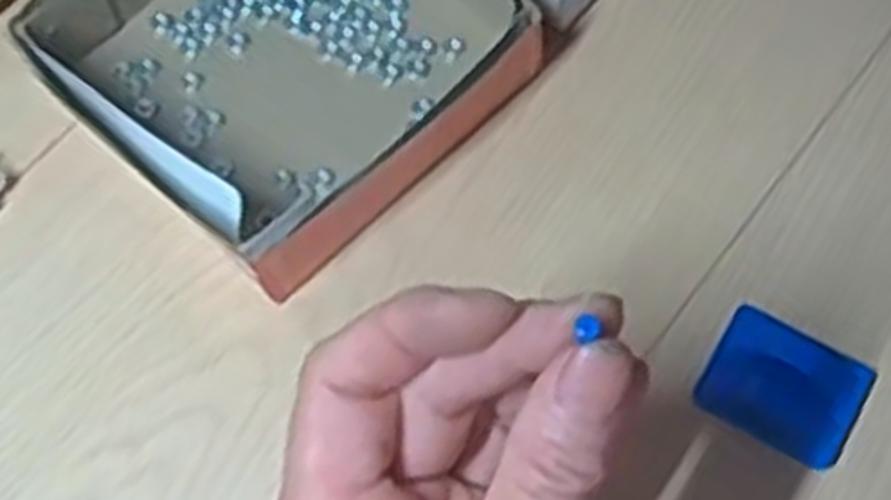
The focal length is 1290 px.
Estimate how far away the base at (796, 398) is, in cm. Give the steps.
Opposite edges: (712, 352), (854, 427)
True size ≈ 4.8 cm
Apparent size = sqrt((854 - 712)^2 + (427 - 352)^2) = 161 px
Depth = focal length * true size / apparent size = 1290 * 4.8 / 161 = 38.5 cm
